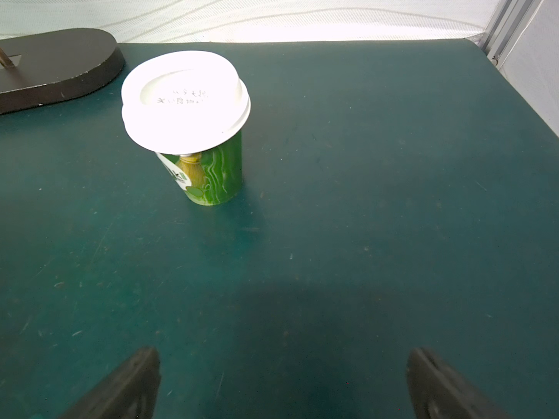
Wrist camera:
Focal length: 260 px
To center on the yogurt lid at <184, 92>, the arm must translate left.
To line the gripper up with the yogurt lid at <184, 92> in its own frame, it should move 5.7 cm to the left and 8.0 cm up.
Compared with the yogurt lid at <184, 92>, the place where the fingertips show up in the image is lower.
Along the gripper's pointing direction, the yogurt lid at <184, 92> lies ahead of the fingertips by 10.5 cm.
